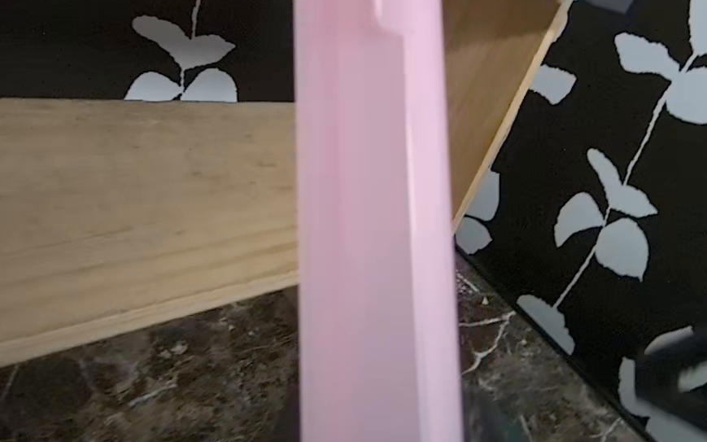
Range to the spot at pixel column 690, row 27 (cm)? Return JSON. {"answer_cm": 65.7}
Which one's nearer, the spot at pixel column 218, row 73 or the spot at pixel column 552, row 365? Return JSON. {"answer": "spot at pixel column 218, row 73"}
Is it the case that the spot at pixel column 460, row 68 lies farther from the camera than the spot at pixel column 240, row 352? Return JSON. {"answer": false}
